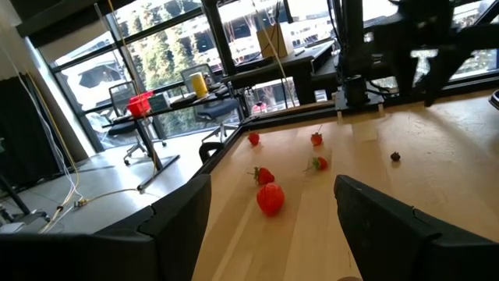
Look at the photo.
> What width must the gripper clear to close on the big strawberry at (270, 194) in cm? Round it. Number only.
5
